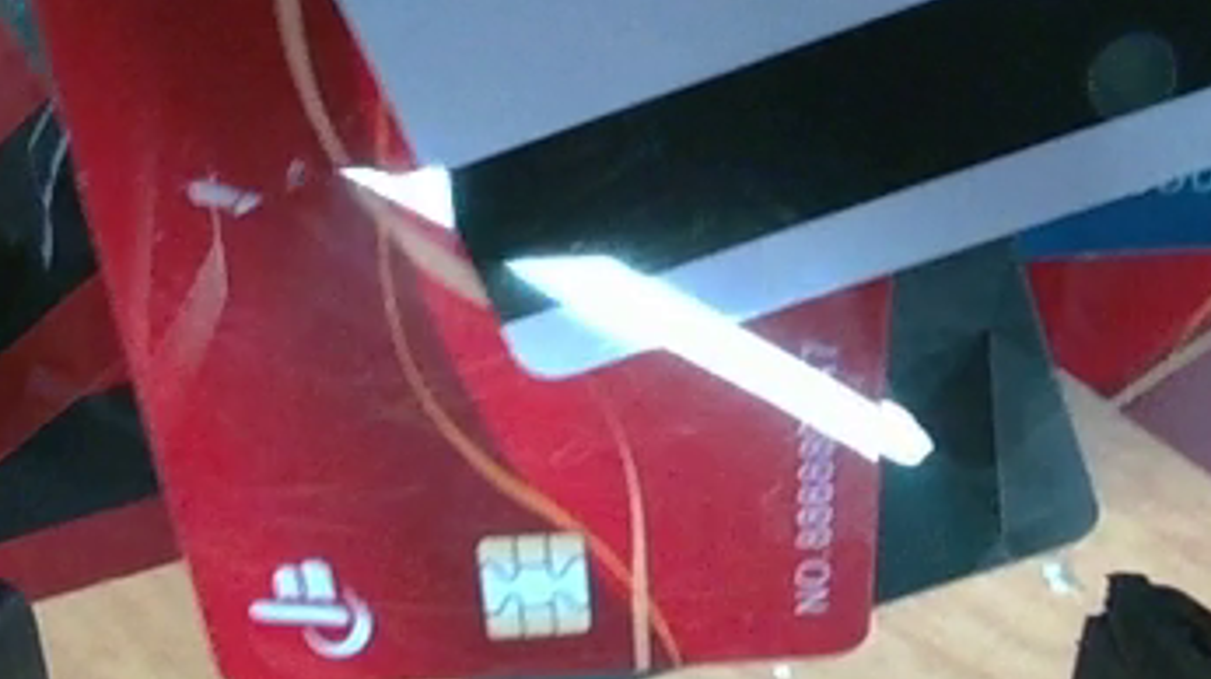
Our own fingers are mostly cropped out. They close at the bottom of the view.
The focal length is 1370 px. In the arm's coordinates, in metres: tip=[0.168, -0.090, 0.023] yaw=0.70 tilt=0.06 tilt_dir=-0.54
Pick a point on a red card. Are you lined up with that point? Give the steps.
Red card: at (404, 509)
Going straight down, the gripper lands at: (552, 521)
Error right in the image ≈ -0.012 m
Error up in the image ≈ 0.002 m
Image right, in the arm's axes = (cos(yaw), sin(yaw)) = (cos(0.70), sin(0.70)) = (0.765, 0.644)
Image up, in the arm's axes = (-sin(yaw), cos(yaw)) = (-0.644, 0.765)
Move = error right × image right + error up × image up = -0.012 × (0.765, 0.644) + 0.002 × (-0.644, 0.765) = (-0.010, -0.006) m
Goal = tip + move = (0.168, -0.090) + (-0.010, -0.006) = (0.158, -0.096) m
Distance to move = √((-0.010)² + (-0.006)²) = 0.012 m
Lined up (within 0.02 m)? 0.012 < 0.02, so yes
